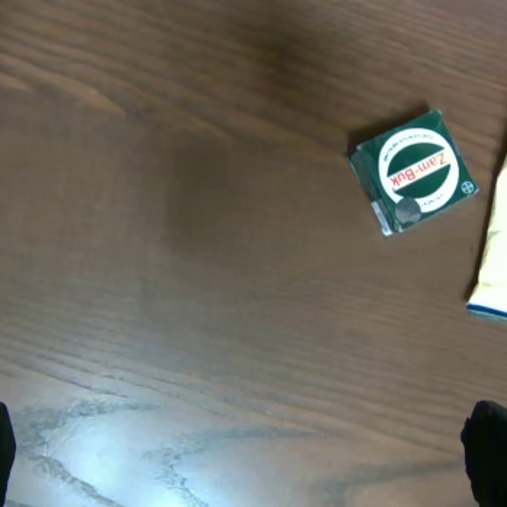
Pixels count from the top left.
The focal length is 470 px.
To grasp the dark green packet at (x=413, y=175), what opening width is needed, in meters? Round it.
0.06 m.

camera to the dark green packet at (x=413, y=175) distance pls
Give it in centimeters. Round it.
30 cm.

